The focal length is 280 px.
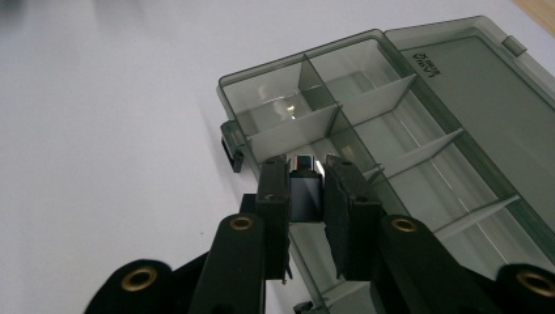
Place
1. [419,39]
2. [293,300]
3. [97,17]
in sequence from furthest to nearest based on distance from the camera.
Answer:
1. [97,17]
2. [419,39]
3. [293,300]

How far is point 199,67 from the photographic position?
24.3 centimetres

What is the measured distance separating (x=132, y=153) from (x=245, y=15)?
0.549 ft

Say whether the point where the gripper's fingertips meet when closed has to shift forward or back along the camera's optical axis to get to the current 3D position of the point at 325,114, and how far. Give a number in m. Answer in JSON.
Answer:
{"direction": "forward", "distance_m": 0.070}

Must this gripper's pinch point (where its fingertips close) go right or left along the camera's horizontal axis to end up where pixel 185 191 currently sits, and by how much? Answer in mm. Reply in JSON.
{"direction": "left", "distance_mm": 72}

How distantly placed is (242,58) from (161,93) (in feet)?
0.247

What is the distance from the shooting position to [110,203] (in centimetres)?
19.0

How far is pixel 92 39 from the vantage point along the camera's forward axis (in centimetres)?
25.3

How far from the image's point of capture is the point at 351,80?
0.240 m

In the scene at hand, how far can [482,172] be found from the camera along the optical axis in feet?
0.583

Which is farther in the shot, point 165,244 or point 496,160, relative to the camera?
point 496,160

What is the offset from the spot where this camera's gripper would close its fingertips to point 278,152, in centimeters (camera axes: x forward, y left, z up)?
(8.9, 0.8, 1.2)

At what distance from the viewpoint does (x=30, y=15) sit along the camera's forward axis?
0.865ft

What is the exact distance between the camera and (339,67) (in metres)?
0.230

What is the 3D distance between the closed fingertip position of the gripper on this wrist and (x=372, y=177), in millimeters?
74

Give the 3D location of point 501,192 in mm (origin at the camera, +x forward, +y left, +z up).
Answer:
(168, -135, -21)

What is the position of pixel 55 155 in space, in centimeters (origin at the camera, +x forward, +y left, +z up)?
(20.4, 16.0, 0.2)

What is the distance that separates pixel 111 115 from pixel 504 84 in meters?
0.327

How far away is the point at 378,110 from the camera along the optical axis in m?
0.217

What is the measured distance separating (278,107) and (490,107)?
175 mm

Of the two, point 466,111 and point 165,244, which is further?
point 466,111

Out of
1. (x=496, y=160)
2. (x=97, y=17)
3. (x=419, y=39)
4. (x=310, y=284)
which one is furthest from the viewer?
(x=97, y=17)

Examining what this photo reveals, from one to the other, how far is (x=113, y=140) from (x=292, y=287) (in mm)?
165

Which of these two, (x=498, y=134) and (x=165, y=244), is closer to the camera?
(x=165, y=244)

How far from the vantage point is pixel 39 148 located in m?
0.206

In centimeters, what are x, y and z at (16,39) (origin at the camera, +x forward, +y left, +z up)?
(25.0, 23.0, 10.4)

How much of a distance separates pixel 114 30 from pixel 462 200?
321 mm
